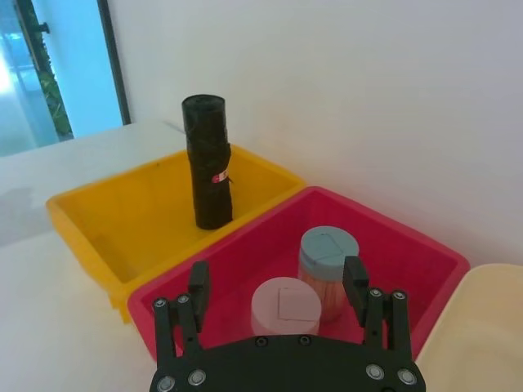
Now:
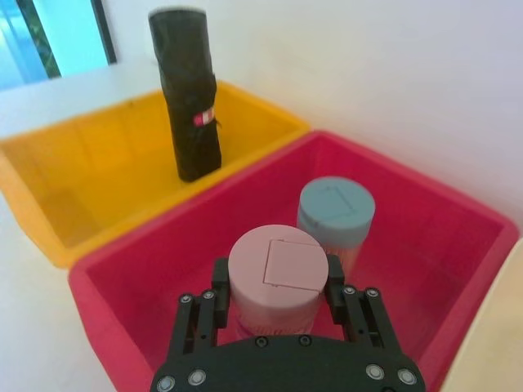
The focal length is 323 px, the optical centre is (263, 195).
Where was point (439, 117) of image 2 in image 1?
[401, 176]
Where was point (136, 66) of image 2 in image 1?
[151, 127]
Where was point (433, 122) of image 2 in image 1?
[397, 180]
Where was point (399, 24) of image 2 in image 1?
[367, 109]
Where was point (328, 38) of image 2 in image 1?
[315, 115]
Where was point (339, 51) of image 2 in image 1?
[324, 125]
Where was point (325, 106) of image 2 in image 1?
[314, 165]
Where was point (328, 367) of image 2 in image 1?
on the gripper
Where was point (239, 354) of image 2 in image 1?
on the gripper
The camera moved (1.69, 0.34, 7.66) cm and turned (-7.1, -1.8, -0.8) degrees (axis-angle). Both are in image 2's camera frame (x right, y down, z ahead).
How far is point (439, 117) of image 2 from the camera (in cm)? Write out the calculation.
Same point in image 1: (401, 176)
Lens distortion: small
Without the rotation = (401, 176) rotated by (7.1, 1.8, 0.8) degrees = (416, 137)
Shift in x = 416 - 439 = -23 px
Pixels from centre = 416 - 263 = 153 px
Depth = (focal length * move right - pixels from centre * move ahead) / shift = (323 * 1.69 - 153 * 7.66) / (-23) = (545.87 - 1171.98) / (-23) = -626.11 / (-23) = 27.2 cm
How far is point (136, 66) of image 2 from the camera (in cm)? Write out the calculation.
Same point in image 1: (151, 127)
Lens distortion: small
Without the rotation = (151, 127) rotated by (7.1, 1.8, 0.8) degrees = (160, 83)
Shift in x = 160 - 136 = 24 px
Pixels from centre = 160 - 263 = -103 px
Depth = (focal length * move right - pixels from centre * move ahead) / shift = (323 * 1.69 - (-103) * 7.66) / 24 = (545.87 - (-788.98)) / 24 = 1334.85 / 24 = 55.6 cm
